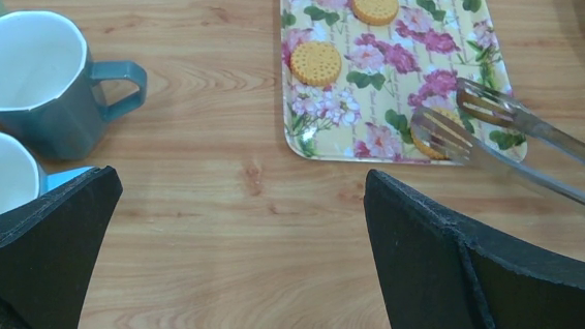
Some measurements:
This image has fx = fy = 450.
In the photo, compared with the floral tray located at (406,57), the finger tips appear lower.
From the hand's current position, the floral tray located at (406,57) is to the right.
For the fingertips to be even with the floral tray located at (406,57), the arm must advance 249 mm.
